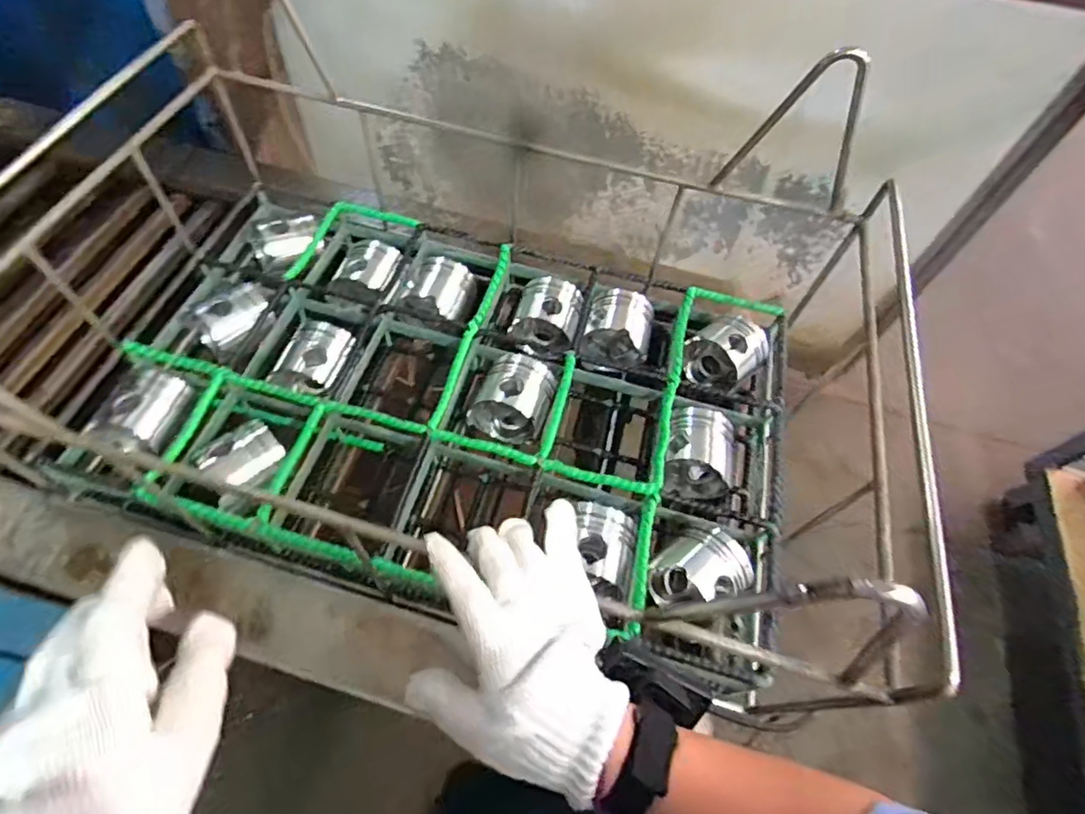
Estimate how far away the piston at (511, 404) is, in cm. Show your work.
Endpoints: (531, 356), (491, 440)
Physical span: about 11.9 cm
Apparent span = sqrt((531 - 491)^2 + (440 - 356)^2) = 93 px
Focal length: about 580 px
Distance from the camera = focal length * physical span / apparent span = 580 * 11.9 / 93 = 74.2 cm
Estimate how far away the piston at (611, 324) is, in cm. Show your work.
Endpoints: (615, 287), (615, 370)
Physical span: about 11.7 cm
Apparent span = 370 - 287 = 83 px
Distance from the camera = focal length * physical span / apparent span = 580 * 11.7 / 83 = 81.8 cm
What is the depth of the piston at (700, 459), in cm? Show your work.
Endpoints: (700, 406), (700, 501)
Physical span: about 11.9 cm
Apparent span = 501 - 406 = 95 px
Distance from the camera = focal length * physical span / apparent span = 580 * 11.9 / 95 = 72.7 cm
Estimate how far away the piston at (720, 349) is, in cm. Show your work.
Endpoints: (683, 354), (769, 354)
Physical span: about 11.7 cm
Apparent span = 769 - 683 = 86 px
Distance from the camera = focal length * physical span / apparent span = 580 * 11.7 / 86 = 78.9 cm
